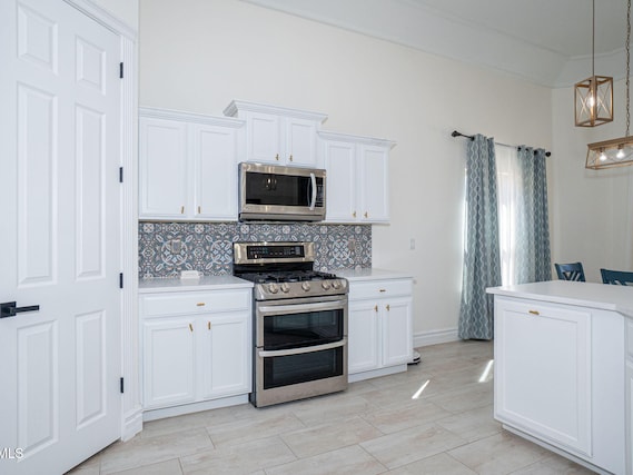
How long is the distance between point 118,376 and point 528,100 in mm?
6045

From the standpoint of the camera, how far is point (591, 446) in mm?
2124

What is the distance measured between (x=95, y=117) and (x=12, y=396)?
4.95ft

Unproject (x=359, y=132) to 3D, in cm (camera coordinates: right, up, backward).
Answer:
(46, 112, -430)

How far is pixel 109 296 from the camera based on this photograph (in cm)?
236

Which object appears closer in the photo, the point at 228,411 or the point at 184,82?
the point at 228,411

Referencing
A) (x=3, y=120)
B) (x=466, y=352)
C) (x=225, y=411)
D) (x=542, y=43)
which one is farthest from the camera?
(x=542, y=43)

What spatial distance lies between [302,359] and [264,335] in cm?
38

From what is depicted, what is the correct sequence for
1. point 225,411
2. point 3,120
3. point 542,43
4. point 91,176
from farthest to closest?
point 542,43
point 225,411
point 91,176
point 3,120

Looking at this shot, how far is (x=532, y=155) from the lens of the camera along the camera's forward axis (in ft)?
18.2

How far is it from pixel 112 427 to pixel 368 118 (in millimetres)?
3627

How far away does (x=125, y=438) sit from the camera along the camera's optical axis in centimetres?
243

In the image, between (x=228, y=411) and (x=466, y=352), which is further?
(x=466, y=352)

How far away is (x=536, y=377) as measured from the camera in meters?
2.38

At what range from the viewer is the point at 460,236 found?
5013mm

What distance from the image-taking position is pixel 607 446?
206cm

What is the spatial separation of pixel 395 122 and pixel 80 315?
3.67m

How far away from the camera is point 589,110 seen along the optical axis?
2.97 metres

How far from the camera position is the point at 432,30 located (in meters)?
4.59

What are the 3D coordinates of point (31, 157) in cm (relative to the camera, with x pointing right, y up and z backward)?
(-139, 39, -190)

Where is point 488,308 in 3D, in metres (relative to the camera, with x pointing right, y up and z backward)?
(2.07, -0.86, -4.91)

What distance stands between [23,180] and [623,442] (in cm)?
315

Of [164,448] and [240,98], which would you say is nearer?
[164,448]
